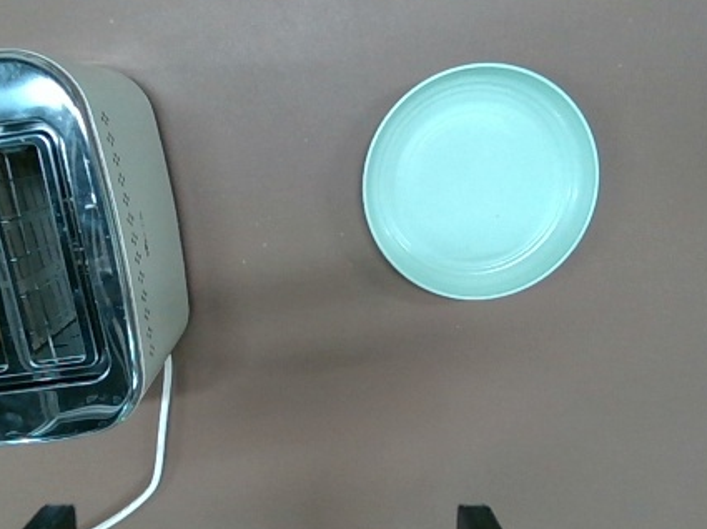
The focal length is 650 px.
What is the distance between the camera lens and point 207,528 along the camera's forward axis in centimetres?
63.6

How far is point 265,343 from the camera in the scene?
1.954 feet

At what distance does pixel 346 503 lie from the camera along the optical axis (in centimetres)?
63.8

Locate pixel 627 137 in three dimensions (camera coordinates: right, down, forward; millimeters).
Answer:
(236, -109, 572)

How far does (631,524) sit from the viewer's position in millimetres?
659

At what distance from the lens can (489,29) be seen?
0.545 m

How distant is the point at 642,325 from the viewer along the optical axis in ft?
2.008

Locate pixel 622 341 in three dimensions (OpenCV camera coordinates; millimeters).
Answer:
(250, 72, 614)

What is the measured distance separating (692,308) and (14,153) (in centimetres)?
57.8

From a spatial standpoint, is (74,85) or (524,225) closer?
(74,85)

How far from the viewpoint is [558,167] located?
1.859ft

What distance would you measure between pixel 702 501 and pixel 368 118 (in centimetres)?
50.2

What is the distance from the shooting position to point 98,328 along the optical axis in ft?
1.325

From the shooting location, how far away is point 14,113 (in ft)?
1.199

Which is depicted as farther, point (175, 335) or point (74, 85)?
point (175, 335)

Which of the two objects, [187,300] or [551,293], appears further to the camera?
[551,293]

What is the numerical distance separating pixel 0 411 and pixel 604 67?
0.536 meters

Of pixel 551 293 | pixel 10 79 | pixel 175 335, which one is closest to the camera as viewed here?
pixel 10 79

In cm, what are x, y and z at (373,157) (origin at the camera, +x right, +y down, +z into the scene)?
(1.6, -9.0, 54.7)

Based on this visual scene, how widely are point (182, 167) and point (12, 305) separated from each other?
0.681 feet

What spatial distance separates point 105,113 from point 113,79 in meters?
0.076

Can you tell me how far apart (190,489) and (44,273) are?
0.312 metres

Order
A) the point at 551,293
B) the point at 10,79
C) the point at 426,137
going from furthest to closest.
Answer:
the point at 551,293, the point at 426,137, the point at 10,79
